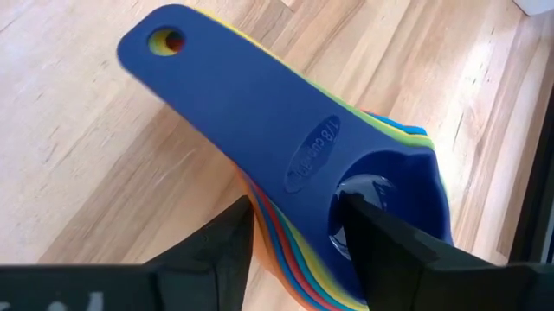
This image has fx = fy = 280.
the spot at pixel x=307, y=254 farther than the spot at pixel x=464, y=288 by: 3.9 cm.
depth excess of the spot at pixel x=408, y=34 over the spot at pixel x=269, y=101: 12.9 cm.
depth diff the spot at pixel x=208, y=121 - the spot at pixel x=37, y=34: -4.5 cm.
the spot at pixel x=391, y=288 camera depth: 7.1 cm.
